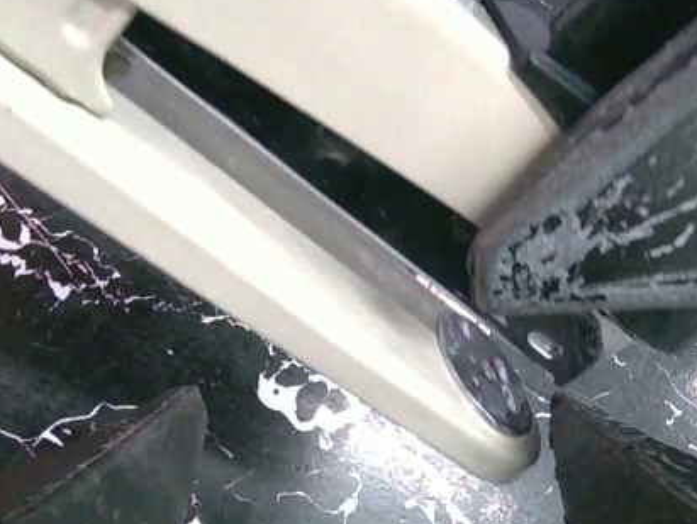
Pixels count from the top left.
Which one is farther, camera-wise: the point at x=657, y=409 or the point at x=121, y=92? The point at x=657, y=409.
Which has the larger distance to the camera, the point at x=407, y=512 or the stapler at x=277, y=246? The point at x=407, y=512.
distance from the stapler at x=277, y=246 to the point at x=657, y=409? Around 261 mm.
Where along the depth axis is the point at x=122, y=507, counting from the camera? Around 105 mm.
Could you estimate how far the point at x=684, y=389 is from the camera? Around 302 mm.
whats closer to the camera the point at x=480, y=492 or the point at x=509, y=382 The point at x=509, y=382.
